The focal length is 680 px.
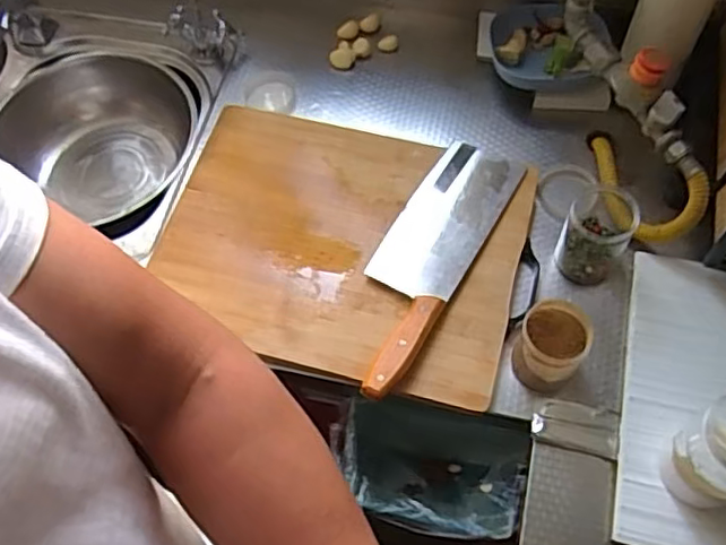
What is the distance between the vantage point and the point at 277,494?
1.169 ft

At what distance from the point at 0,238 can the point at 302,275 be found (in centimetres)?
46.5

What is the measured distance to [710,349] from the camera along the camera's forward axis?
67.5cm

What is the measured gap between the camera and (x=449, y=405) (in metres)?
0.668

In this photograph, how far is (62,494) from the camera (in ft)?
0.929

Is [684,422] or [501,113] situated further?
[501,113]

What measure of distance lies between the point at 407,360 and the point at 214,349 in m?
0.339

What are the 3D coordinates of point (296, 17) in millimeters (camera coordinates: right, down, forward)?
(-96, -368, 989)

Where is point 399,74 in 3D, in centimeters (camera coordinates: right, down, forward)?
(4.9, -26.2, 90.6)

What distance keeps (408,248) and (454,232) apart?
0.196 ft

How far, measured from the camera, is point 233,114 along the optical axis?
843 millimetres

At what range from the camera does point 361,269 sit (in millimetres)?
735

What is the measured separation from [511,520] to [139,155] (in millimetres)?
708

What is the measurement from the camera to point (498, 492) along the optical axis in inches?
27.68

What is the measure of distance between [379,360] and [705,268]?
354 millimetres

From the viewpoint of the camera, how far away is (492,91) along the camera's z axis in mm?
878

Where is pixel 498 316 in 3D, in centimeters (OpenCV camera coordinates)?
(13.9, 4.5, 70.5)

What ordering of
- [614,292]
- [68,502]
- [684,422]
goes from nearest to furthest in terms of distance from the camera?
1. [68,502]
2. [684,422]
3. [614,292]

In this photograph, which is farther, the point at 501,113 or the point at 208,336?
the point at 501,113

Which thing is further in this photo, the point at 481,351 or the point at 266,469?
the point at 481,351

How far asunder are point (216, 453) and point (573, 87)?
647 mm

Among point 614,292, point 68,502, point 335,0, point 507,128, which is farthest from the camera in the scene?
point 335,0

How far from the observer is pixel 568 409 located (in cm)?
67.4
